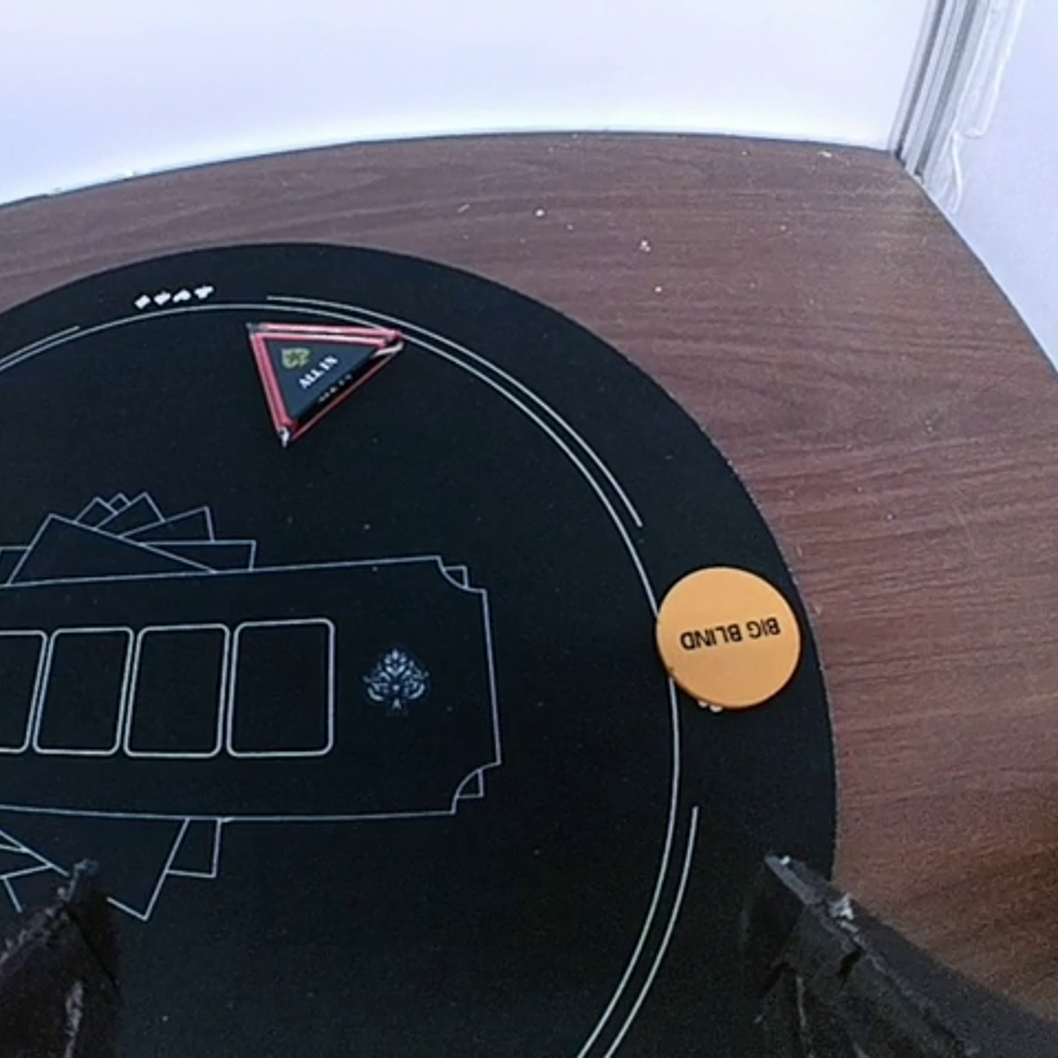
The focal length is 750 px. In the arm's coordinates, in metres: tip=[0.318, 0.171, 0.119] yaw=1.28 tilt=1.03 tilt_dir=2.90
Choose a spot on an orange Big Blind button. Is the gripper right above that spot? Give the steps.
Orange Big Blind button: pixel (728, 638)
Where the gripper would land: (472, 952)
Gap right in the image ≈ 0.085 m
Gap up in the image ≈ 0.089 m
Image right, in the arm's axes = (cos(yaw), sin(yaw)) = (cos(1.28), sin(1.28)) = (0.287, 0.958)
Image up, in the arm's axes = (-sin(yaw), cos(yaw)) = (-0.958, 0.287)
Move = gap right × image right + gap up × image up = 0.085 × (0.287, 0.958) + 0.089 × (-0.958, 0.287) = (-0.061, 0.107) m
New position = tip + move = (0.318, 0.171) + (-0.061, 0.107) = (0.257, 0.278) m
Distance to move = √((-0.061)² + 0.107²) = 0.123 m
Lined up (within 0.02 m)? 0.123 ≥ 0.02, so no
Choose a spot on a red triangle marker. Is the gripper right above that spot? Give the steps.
Red triangle marker: pixel (320, 371)
Where the gripper would land: (472, 952)
Gap right in the image ≈ -0.051 m
Gap up in the image ≈ 0.212 m
Image right, in the arm's axes = (cos(yaw), sin(yaw)) = (cos(1.28), sin(1.28)) = (0.287, 0.958)
Image up, in the arm's axes = (-sin(yaw), cos(yaw)) = (-0.958, 0.287)
Move = gap right × image right + gap up × image up = -0.051 × (0.287, 0.958) + 0.212 × (-0.958, 0.287) = (-0.218, 0.012) m
New position = tip + move = (0.318, 0.171) + (-0.218, 0.012) = (0.100, 0.183) m
Distance to move = √((-0.218)² + 0.012²) = 0.218 m
Lined up (within 0.02 m)? 0.218 ≥ 0.02, so no
